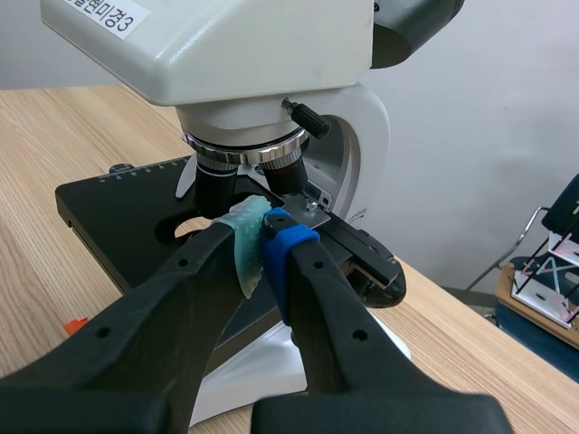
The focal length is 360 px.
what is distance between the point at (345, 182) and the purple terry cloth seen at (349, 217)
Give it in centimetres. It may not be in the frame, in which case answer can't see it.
can't see it
